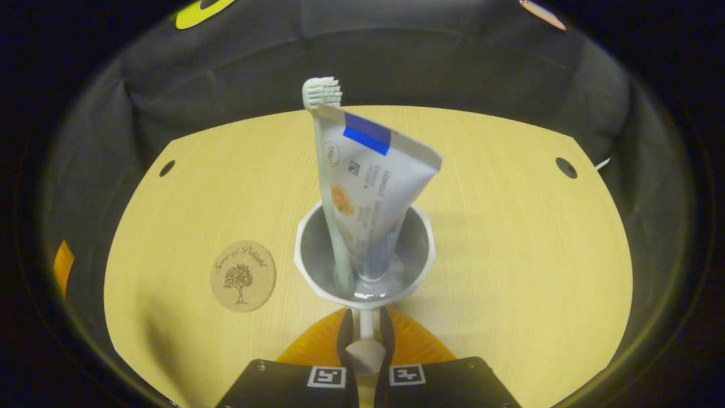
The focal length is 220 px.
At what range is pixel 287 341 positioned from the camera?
0.159 meters

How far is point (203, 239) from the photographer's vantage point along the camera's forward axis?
0.229 m

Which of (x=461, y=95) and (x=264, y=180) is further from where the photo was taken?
(x=461, y=95)

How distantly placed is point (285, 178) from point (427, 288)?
0.776 ft

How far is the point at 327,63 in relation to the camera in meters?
0.370

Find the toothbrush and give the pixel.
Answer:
(325, 185)

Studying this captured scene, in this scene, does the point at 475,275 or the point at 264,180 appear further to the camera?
the point at 264,180

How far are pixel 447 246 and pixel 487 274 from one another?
58mm

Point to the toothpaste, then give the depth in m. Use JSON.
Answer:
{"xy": [369, 198], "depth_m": 0.073}

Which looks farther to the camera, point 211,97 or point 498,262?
point 211,97

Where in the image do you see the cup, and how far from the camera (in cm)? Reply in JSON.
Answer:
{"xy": [315, 253], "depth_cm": 13.0}

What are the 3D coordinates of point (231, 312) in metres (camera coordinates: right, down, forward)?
(-0.146, 0.131, 0.173)

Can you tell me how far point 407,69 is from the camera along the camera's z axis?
0.364m

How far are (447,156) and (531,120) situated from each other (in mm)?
383

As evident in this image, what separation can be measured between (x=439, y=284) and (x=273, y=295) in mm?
169

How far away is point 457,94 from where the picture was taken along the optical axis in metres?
0.393

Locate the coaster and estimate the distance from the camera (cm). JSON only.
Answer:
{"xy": [242, 286], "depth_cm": 19.0}

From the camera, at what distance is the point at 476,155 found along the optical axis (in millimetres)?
294

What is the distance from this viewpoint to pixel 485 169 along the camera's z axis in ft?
0.896

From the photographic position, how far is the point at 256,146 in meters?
0.339

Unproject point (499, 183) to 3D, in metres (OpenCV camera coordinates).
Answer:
(0.192, -0.037, 0.257)
